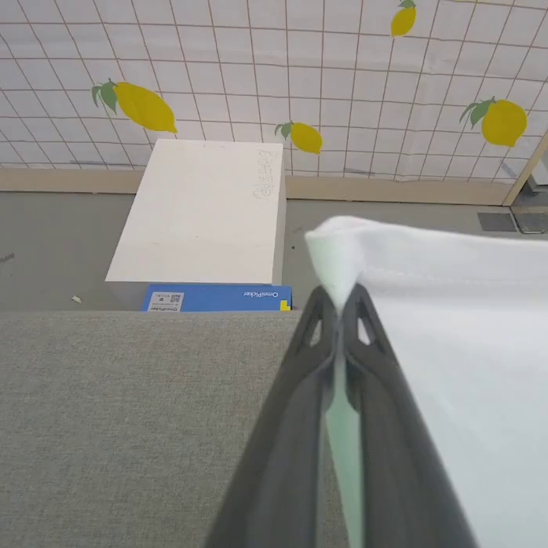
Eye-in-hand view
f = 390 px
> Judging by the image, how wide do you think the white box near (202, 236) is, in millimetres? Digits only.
237
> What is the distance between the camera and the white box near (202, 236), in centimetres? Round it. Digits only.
57
